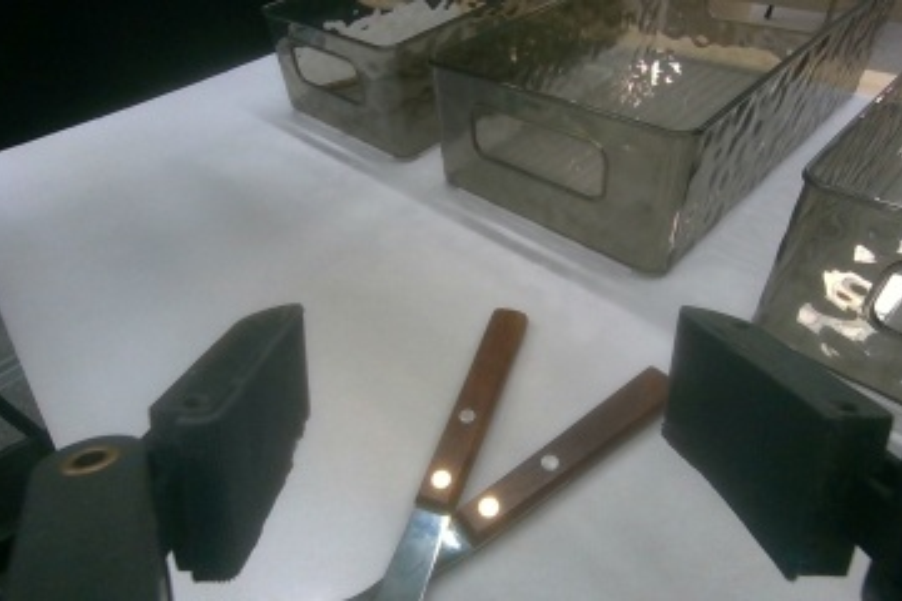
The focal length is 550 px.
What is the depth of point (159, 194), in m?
0.373
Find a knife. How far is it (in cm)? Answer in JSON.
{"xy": [632, 406], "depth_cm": 20.2}
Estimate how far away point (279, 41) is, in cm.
40.3
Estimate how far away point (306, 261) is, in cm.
30.3
